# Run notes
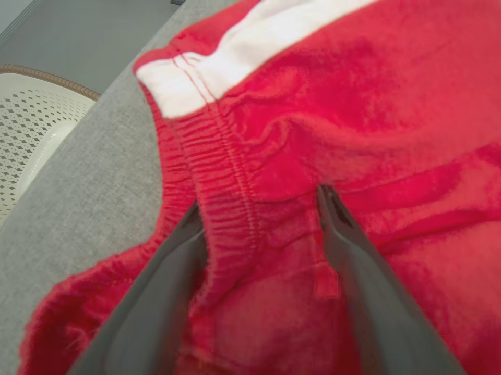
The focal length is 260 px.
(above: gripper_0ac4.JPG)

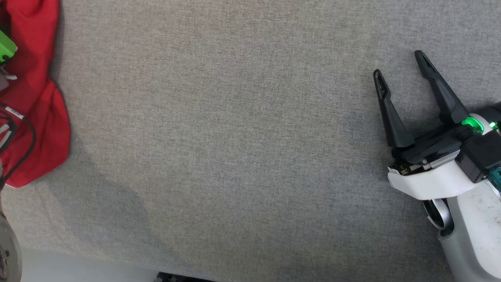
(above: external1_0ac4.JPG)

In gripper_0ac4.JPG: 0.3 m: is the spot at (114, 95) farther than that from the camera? Nope.
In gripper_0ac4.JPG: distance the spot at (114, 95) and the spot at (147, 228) 0.068 m.
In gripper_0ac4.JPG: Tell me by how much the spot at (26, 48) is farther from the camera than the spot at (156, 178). 0.428 m.
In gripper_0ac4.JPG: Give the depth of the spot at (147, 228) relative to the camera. 0.108 m.
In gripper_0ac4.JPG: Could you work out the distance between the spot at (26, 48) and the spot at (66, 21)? 0.104 m.
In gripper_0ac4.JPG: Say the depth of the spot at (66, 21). 0.547 m.
